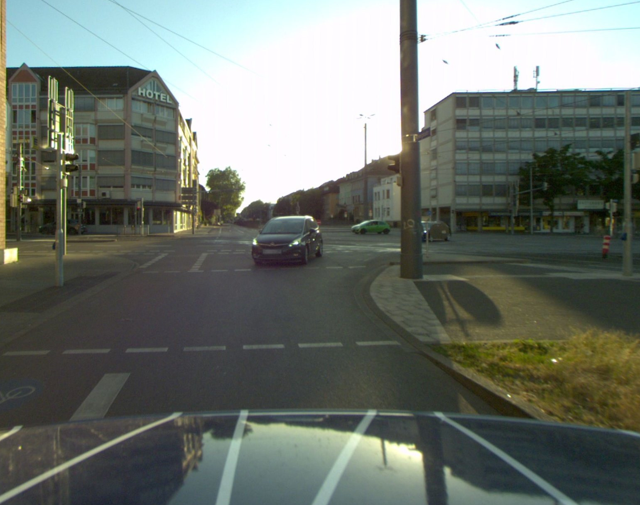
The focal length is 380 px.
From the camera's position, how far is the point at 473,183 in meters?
57.4

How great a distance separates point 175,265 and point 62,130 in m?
7.73

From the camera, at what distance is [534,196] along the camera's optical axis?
55.3 metres

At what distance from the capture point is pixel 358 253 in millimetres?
18135

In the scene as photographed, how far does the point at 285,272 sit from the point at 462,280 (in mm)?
4719

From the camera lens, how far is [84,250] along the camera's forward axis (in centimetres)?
1805

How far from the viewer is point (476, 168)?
57386mm

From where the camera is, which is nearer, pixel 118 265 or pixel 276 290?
pixel 276 290

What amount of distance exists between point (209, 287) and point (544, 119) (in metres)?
62.3

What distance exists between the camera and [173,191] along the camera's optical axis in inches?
1742

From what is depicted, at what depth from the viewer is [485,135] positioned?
5731 centimetres

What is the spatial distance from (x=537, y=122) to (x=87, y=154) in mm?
59585

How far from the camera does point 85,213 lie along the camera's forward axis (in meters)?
38.9

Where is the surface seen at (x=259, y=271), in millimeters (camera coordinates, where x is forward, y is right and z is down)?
(11968, -2049, 597)

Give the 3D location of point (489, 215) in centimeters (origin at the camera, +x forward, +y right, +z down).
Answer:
(5831, 2246, -542)

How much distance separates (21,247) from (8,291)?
1497cm

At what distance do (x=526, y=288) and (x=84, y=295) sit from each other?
32.4 ft

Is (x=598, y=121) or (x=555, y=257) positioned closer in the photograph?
(x=555, y=257)

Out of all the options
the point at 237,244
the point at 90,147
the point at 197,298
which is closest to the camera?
the point at 197,298

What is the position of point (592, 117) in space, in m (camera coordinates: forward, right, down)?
(59.60, 36.27, -18.92)

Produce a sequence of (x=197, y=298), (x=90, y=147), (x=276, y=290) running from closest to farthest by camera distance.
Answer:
1. (x=197, y=298)
2. (x=276, y=290)
3. (x=90, y=147)

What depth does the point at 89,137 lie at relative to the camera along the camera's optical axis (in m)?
37.8
